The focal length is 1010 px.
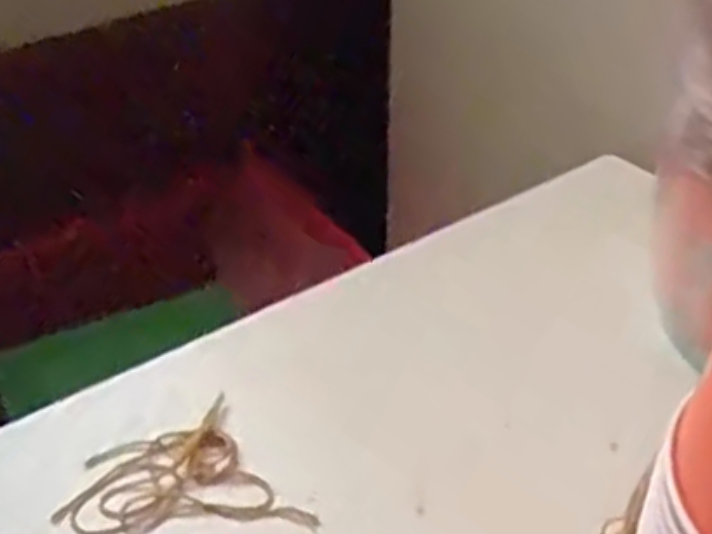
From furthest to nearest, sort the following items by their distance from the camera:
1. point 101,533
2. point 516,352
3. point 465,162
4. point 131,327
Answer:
point 465,162
point 131,327
point 516,352
point 101,533

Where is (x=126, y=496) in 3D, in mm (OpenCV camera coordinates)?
(-122, 122, 529)

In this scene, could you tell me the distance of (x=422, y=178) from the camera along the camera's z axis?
47.85 inches

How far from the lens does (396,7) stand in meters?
1.114

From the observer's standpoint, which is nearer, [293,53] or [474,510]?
[474,510]

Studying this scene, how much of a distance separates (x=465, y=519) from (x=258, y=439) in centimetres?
12.2

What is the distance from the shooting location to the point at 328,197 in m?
1.290

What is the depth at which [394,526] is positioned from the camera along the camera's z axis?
51.4cm

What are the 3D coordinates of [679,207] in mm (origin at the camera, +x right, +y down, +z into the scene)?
(182, -34, 581)

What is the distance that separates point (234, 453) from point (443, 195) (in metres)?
0.720

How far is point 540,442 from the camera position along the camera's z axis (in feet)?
1.869

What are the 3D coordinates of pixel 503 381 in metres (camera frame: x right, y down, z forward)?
(0.087, 0.068, 0.607)

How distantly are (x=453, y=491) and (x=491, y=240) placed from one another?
266 millimetres

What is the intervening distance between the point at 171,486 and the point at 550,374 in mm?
239

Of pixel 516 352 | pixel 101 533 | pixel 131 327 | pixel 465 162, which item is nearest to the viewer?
pixel 101 533

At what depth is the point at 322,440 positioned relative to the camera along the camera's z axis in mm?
557

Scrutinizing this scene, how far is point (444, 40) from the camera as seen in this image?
1.152 m

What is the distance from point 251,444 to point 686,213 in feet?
0.901

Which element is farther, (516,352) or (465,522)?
(516,352)

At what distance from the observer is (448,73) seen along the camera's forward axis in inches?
46.18

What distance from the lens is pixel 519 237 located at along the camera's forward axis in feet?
2.526

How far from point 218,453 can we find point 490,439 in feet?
0.494

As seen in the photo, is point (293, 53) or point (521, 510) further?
point (293, 53)
